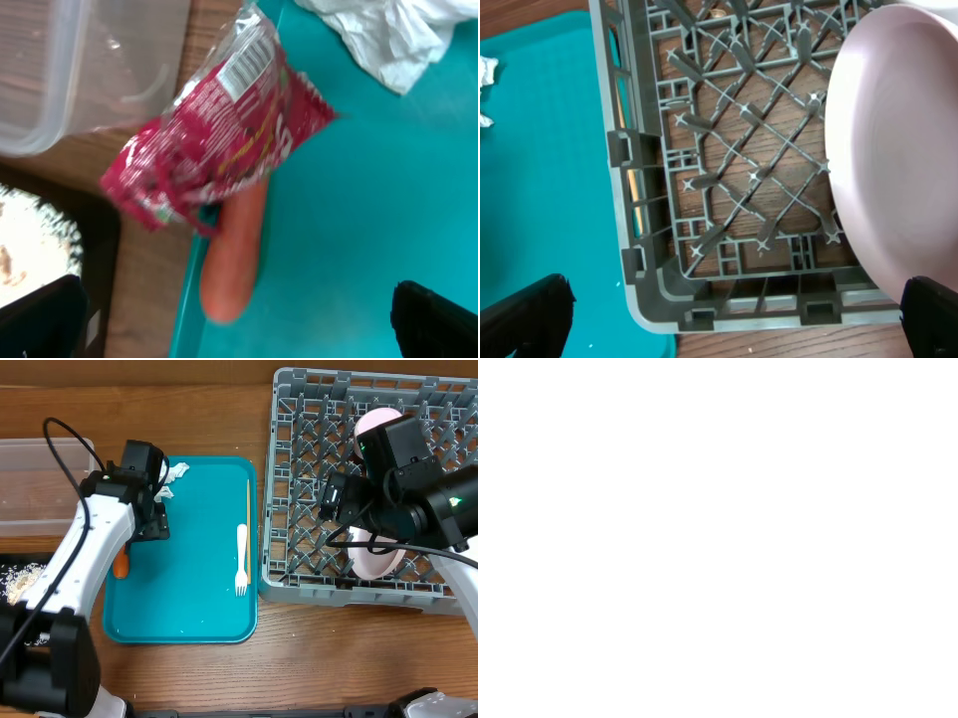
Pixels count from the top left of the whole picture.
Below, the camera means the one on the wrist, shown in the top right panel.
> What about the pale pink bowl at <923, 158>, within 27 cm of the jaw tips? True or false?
True
